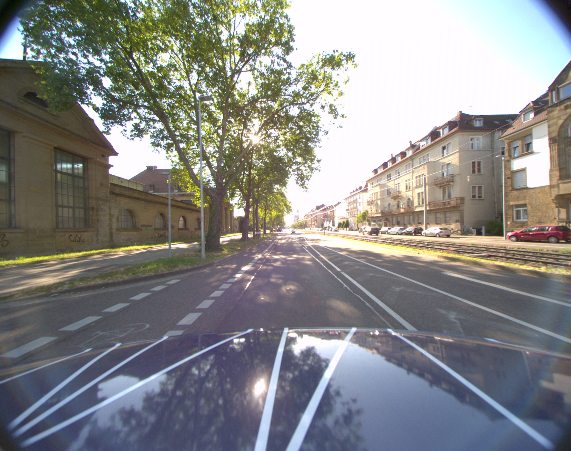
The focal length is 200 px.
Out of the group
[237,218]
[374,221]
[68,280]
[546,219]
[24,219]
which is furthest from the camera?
[237,218]

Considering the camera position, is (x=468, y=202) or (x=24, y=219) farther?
(x=468, y=202)

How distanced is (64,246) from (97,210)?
344cm

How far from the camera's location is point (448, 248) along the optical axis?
15.0m

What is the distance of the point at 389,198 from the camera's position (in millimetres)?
49586

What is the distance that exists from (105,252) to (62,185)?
17.3 feet

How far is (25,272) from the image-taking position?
7.81 meters

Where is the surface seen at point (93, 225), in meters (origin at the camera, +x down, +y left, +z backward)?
(-0.18, 14.48, -15.00)

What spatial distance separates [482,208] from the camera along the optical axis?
97.7 feet

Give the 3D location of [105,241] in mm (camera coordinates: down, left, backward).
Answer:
(1065, 14367, -15939)

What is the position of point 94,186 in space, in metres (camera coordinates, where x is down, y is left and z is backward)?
(-3.08, 14.49, -15.12)

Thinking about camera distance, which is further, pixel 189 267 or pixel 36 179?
pixel 36 179

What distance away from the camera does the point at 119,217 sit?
57.6 feet

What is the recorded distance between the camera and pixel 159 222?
23.8 m

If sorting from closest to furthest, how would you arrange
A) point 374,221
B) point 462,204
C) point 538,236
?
point 538,236 → point 462,204 → point 374,221

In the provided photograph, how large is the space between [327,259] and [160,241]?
68.4 ft

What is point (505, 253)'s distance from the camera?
12316mm

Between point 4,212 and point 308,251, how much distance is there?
17.5 metres

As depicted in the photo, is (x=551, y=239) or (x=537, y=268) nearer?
(x=537, y=268)

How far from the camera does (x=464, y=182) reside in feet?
97.5

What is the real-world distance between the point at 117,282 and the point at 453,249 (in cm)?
1852

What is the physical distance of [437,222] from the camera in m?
34.5

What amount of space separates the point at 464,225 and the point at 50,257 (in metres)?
43.5
